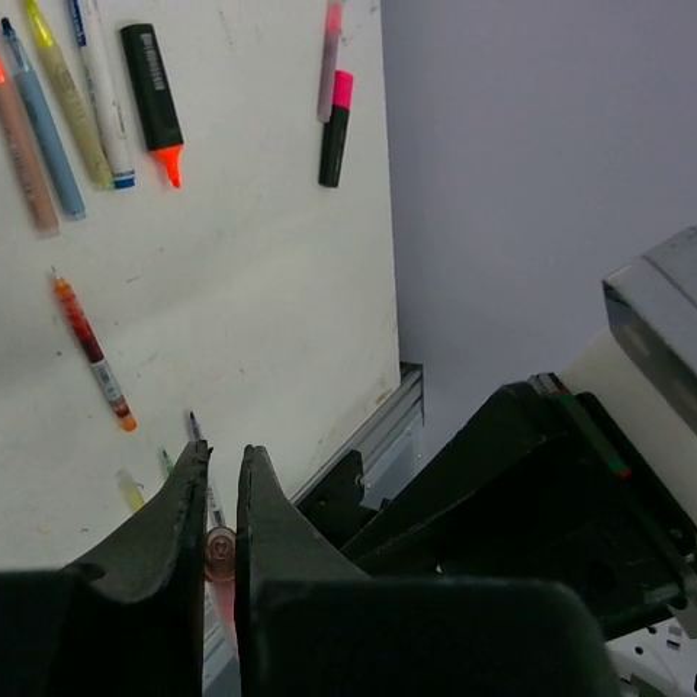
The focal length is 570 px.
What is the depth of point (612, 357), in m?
0.168
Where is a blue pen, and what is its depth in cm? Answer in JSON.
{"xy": [25, 79], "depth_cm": 29.4}
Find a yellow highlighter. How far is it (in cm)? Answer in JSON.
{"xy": [83, 129], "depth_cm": 32.5}
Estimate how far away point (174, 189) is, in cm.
39.6
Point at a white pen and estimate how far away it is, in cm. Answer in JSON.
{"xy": [116, 137], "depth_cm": 33.8}
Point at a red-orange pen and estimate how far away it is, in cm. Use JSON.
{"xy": [67, 298], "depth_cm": 33.3}
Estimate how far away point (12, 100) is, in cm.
28.9
